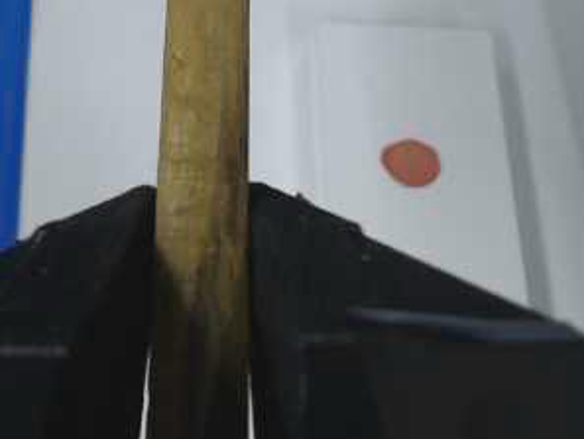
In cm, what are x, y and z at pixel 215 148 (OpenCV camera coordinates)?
(-0.8, -0.7, 13.3)

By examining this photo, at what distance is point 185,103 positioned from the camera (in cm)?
13.5

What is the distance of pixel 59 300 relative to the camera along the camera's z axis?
9.0 cm

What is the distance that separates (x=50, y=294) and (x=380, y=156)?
264 mm

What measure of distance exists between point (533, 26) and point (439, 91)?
0.042 meters

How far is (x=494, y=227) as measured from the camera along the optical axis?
343 millimetres

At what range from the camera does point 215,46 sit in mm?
136

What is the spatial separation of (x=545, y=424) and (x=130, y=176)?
284 mm

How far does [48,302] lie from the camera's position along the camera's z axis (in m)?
0.090

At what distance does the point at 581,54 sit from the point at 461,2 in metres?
0.038

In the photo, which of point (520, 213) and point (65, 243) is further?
point (520, 213)

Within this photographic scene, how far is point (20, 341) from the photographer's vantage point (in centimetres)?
8.0

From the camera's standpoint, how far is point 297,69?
36.7cm

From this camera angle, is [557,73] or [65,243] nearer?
[65,243]

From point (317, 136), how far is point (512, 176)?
2.17 inches

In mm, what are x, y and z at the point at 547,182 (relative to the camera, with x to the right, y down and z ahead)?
(71, -10, 359)

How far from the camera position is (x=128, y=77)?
36.3cm

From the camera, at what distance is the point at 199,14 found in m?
0.137

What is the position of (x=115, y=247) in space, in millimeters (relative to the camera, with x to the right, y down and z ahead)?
(-15, 2, 108)

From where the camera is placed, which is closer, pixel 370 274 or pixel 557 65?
pixel 370 274
